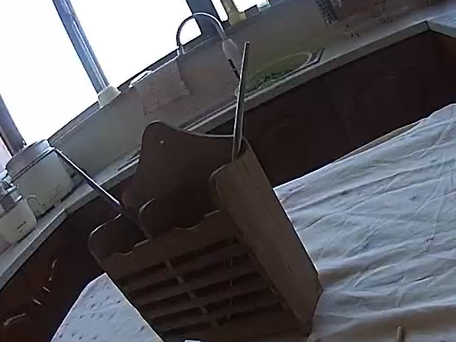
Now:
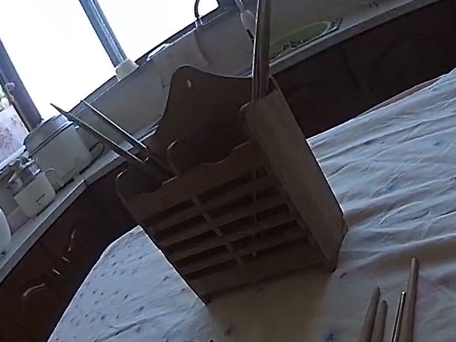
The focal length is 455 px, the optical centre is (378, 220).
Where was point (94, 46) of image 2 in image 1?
[77, 71]
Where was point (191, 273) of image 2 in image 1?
[166, 331]
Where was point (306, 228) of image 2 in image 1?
[279, 294]
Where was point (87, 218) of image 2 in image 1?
[67, 247]
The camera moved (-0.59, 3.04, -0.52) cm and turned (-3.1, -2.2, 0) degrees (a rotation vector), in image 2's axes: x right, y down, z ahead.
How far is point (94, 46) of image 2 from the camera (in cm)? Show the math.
Match in image 1: (77, 71)
Lens distortion: too large to triangulate
Depth by eye ≈ 185.8 cm
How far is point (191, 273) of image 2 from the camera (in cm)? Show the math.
Match in image 1: (166, 331)
Lens distortion: too large to triangulate
Depth by eye ≈ 37.6 cm
